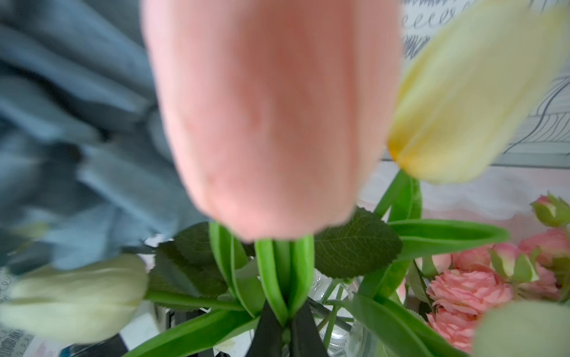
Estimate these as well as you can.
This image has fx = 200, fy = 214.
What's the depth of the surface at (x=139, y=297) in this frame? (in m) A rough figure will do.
Maybe 0.09 m.
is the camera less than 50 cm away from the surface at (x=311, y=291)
yep
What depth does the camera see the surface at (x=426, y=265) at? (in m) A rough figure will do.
The surface at (x=426, y=265) sits about 0.24 m away.
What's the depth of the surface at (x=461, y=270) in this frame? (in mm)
Its depth is about 221 mm.
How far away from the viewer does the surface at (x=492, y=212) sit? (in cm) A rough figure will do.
Close to 28 cm.
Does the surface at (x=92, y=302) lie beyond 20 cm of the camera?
nope
